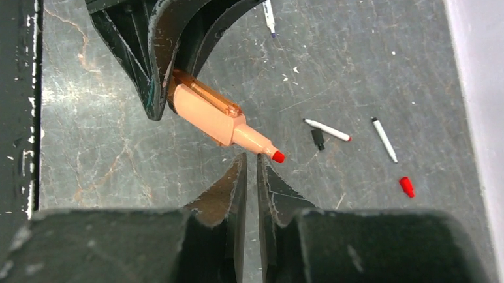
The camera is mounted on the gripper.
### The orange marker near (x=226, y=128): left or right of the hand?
Left.

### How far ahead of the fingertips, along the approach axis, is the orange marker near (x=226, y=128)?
0.016 metres.

